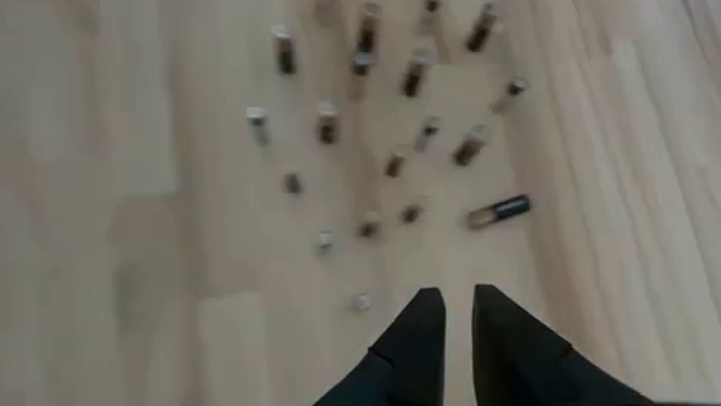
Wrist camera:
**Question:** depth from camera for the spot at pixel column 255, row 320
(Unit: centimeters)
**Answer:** 33.9 centimeters

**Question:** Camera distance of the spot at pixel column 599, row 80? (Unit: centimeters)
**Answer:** 41.3 centimeters

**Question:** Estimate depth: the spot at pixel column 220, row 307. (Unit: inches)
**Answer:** 13.4 inches

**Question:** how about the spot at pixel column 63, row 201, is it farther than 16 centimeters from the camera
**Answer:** yes

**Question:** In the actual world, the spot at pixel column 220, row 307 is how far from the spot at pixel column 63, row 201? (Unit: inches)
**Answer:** 5.0 inches

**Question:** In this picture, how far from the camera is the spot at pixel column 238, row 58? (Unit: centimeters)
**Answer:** 38.8 centimeters

